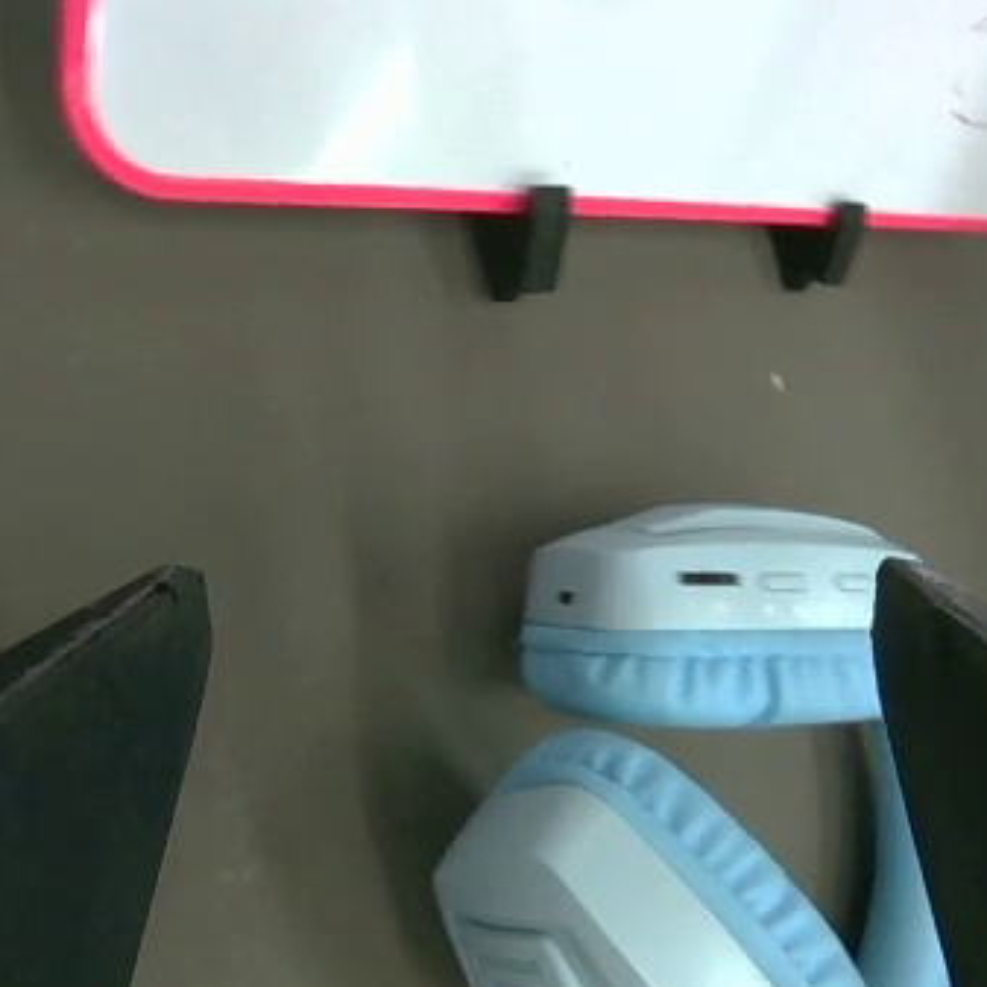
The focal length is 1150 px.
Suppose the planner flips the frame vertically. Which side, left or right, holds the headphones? Right
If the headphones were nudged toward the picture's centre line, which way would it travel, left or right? Left
